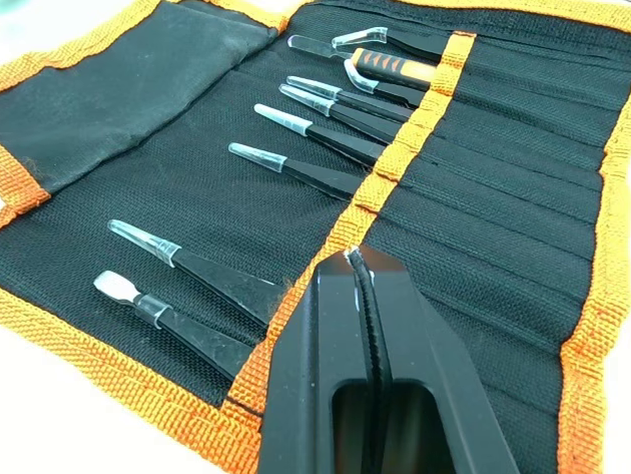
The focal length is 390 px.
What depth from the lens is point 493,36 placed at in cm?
16.8

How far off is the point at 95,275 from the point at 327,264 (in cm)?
6.5

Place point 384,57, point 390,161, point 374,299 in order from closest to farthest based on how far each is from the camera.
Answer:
point 374,299, point 390,161, point 384,57

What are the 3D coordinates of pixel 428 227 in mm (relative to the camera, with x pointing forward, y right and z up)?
(112, 32, 3)

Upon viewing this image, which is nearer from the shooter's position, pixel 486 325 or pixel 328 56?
pixel 486 325

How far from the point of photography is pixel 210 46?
0.553 ft

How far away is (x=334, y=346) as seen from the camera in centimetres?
6.1

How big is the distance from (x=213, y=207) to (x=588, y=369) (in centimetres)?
10.6

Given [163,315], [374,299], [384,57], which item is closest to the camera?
[374,299]

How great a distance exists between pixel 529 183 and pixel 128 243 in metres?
0.124

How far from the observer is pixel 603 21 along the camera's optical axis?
0.533 feet

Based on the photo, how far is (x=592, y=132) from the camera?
0.453 ft

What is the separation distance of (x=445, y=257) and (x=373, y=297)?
40 mm

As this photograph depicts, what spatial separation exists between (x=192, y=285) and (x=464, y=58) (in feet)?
0.460

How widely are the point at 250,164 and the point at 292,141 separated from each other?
0.018 m

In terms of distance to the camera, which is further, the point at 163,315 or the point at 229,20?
the point at 229,20

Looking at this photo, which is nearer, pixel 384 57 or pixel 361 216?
pixel 361 216

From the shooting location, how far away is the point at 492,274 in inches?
4.06

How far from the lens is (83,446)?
0.271ft

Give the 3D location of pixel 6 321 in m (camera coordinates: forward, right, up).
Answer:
(0.098, -0.079, -0.021)

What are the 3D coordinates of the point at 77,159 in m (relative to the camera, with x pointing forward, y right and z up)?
(0.128, -0.079, 0.026)

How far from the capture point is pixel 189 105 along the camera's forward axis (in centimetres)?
15.1

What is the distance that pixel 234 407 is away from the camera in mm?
86
